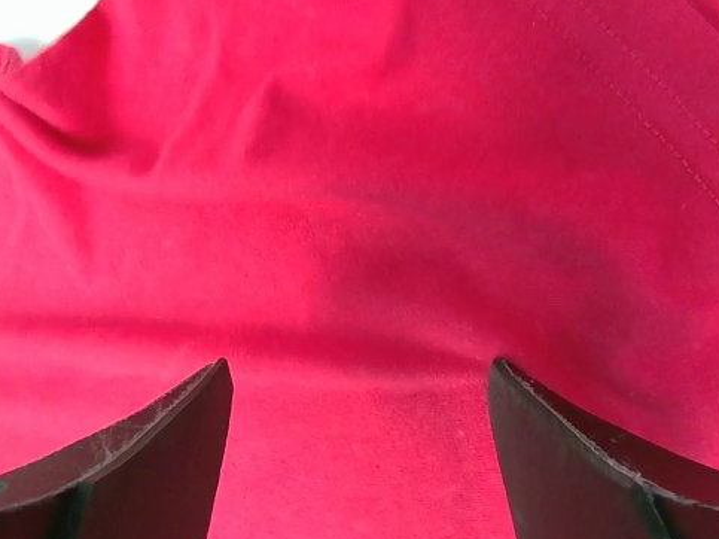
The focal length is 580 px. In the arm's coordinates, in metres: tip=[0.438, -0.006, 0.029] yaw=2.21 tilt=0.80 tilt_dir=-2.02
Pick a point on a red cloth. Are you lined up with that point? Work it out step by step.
Red cloth: at (356, 168)
Going straight down, the gripper lands at: (383, 363)
Gap right in the picture ~ -0.007 m
Gap up in the picture ~ 0.053 m
Picture right, in the arm's axes = (cos(yaw), sin(yaw)) = (cos(2.21), sin(2.21)) = (-0.597, 0.803)
Picture up, in the arm's axes = (-sin(yaw), cos(yaw)) = (-0.803, -0.597)
Move = gap right * picture right + gap up * picture up = -0.007 * (-0.597, 0.803) + 0.053 * (-0.803, -0.597) = (-0.038, -0.037) m
Goal = tip + move = (0.438, -0.006) + (-0.038, -0.037) = (0.400, -0.043) m
Distance to move = sqrt((-0.038)**2 + (-0.037)**2) = 0.053 m
Lined up (within 0.02 m)? 0.053 >= 0.02, so no
